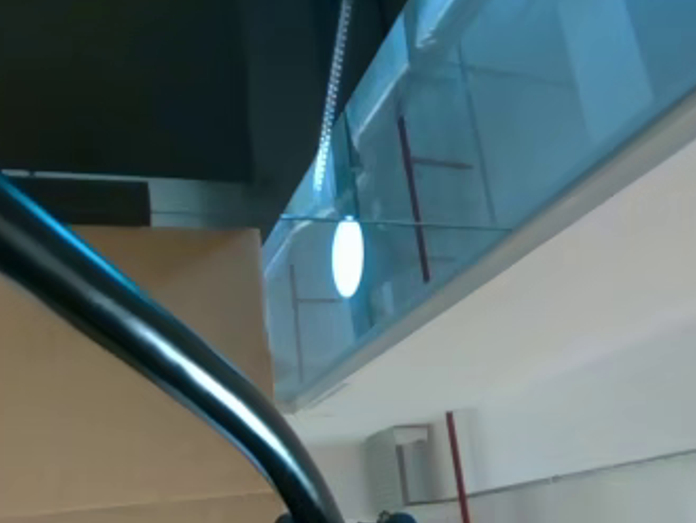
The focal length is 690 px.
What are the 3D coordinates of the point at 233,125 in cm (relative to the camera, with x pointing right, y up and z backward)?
(-16.5, 19.3, -100.5)

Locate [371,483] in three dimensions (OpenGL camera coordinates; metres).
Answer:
(0.126, -1.216, -3.689)

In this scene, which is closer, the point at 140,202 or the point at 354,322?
the point at 140,202

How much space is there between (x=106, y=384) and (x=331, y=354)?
1692 mm

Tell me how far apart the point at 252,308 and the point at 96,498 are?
353mm

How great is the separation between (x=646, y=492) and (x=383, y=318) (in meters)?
1.11

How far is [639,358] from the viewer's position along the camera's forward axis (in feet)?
7.50

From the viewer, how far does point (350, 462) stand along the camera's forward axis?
3.74m

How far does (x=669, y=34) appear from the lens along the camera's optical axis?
3.492ft

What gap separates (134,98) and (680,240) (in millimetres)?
1076

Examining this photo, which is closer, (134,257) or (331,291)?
(134,257)

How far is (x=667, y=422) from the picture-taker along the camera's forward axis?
7.147ft

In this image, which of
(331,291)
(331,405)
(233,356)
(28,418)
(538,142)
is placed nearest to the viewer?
(28,418)

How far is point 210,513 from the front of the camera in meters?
0.94

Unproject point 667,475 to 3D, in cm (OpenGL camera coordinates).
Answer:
(104.9, -70.3, -220.7)

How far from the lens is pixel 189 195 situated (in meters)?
1.14

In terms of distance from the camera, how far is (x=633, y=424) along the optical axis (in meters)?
2.33

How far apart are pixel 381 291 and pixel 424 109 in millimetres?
564

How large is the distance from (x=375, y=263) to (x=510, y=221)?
30.64 inches

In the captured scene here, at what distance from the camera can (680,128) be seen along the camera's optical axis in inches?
40.94

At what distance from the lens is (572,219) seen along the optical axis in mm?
1289

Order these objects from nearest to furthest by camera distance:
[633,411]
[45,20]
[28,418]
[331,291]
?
[45,20], [28,418], [633,411], [331,291]

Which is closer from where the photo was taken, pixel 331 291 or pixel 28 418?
pixel 28 418
